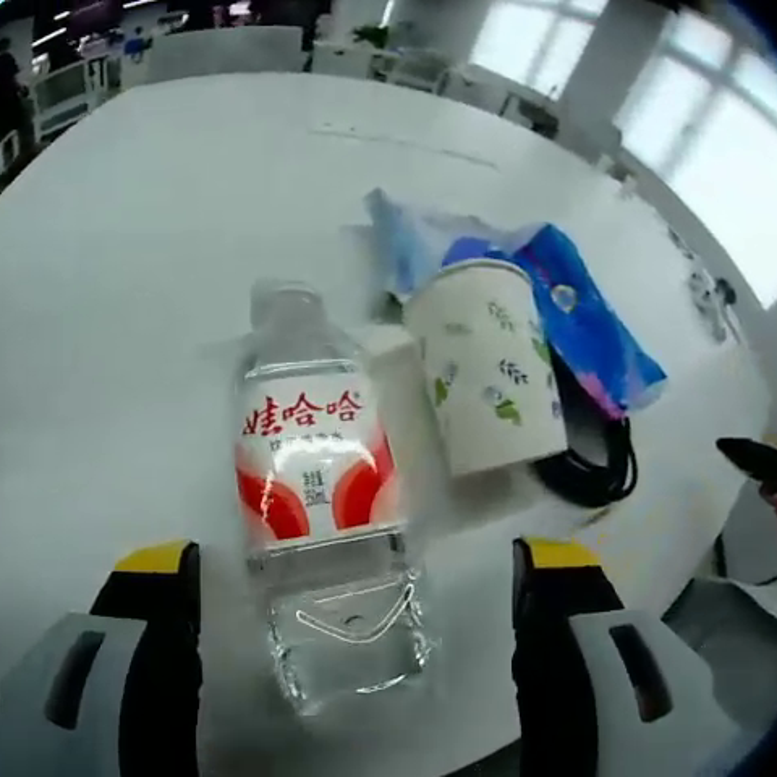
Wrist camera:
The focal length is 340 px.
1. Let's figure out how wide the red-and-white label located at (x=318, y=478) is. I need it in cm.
4.3
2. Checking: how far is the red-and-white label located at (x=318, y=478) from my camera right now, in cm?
8.8
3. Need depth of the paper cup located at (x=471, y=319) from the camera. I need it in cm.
12.6
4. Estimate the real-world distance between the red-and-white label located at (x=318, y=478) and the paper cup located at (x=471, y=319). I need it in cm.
8.6
